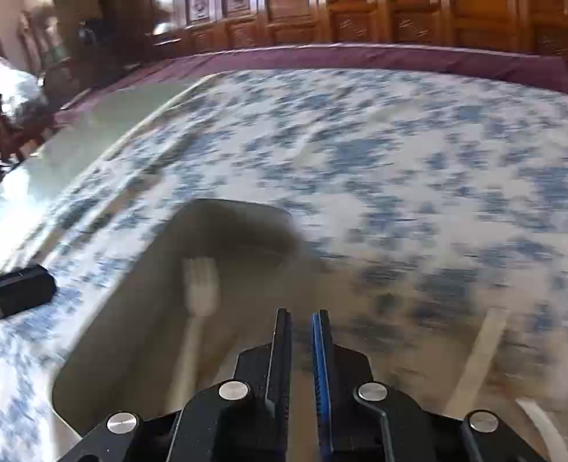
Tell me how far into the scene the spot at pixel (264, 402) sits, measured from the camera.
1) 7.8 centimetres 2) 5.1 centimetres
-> 1
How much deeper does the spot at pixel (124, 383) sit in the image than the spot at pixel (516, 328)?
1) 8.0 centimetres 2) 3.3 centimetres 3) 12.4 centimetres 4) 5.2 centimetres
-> 2
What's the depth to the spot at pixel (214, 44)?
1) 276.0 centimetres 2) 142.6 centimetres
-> 2
